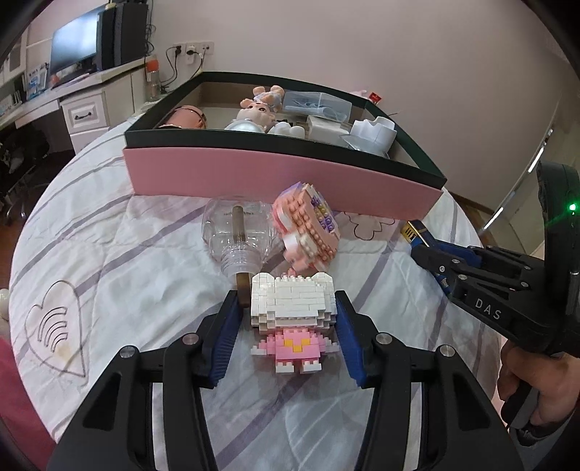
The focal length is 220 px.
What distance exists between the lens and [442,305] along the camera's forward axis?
14.5 centimetres

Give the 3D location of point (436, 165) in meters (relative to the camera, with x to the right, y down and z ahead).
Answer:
(1.359, -0.656, 1.580)

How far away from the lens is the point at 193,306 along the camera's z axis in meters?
0.11

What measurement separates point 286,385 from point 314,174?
13.9 centimetres

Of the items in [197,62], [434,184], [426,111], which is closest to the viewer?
[434,184]

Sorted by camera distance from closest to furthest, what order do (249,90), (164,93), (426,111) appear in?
(249,90), (164,93), (426,111)

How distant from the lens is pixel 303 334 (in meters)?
0.10

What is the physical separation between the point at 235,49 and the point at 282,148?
50.60 inches

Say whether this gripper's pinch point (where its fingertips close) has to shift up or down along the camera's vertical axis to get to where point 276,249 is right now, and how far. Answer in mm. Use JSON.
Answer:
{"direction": "up", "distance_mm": 28}

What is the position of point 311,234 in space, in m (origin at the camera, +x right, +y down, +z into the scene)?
(0.015, -0.002, 0.126)

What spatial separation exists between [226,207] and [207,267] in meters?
0.04

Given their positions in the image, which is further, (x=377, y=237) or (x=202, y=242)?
(x=377, y=237)

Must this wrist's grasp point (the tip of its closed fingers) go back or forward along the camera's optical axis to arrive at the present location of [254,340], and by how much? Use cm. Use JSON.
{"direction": "back", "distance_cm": 2.1}

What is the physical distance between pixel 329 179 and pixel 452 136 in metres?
1.99

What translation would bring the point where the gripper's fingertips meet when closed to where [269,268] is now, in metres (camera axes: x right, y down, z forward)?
(-0.009, -0.017, 0.005)

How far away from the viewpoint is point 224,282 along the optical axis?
0.13 metres

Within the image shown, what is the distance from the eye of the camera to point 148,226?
0.457 feet

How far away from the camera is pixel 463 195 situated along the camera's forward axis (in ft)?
6.10

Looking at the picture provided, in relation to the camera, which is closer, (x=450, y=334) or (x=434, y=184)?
(x=450, y=334)

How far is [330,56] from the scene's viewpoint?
0.97 meters

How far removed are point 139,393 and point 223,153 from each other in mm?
144

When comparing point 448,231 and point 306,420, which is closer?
point 306,420

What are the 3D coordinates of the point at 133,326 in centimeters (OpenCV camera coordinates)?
(-8.4, 4.9, 9.6)

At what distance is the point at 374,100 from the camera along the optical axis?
1.17m

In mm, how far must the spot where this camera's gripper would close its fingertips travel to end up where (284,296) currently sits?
30

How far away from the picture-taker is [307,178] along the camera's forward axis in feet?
0.53

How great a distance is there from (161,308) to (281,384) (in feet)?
0.25
